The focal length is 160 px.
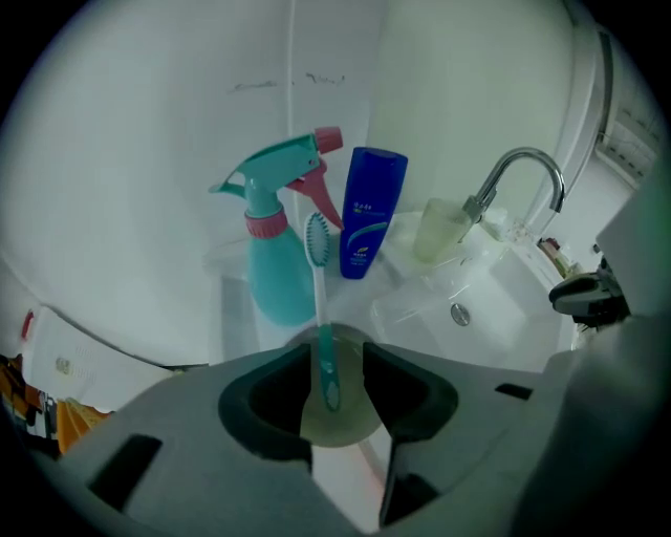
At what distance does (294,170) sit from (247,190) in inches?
1.27

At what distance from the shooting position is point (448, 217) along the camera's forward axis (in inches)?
8.73

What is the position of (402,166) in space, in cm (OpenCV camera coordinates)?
(6.1, -9.3, 12.5)

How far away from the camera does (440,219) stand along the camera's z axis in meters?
0.201

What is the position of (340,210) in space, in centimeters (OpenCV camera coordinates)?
(0.7, -8.9, 23.9)

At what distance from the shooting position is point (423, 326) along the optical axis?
1.061 feet

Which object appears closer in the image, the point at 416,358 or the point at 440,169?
the point at 416,358

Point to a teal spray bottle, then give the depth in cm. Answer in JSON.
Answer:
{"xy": [275, 257], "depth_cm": 12.4}

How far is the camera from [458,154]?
337 millimetres

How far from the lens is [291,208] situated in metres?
0.211

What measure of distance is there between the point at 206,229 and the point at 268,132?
0.153 m

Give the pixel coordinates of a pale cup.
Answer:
[336,425]

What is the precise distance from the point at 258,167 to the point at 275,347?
186mm

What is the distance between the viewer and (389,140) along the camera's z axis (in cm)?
28.6

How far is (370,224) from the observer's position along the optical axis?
16.8 centimetres

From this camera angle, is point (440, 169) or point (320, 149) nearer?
point (320, 149)

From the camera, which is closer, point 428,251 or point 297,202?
point 297,202

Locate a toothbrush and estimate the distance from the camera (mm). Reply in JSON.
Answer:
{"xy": [320, 304], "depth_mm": 105}

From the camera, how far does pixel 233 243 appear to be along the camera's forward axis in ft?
0.700

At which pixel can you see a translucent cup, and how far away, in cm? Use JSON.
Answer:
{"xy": [440, 231], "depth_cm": 21.0}

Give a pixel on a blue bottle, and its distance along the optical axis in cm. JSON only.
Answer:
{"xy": [367, 215], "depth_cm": 15.8}

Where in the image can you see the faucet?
[490,184]

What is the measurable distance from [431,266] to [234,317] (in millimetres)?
324
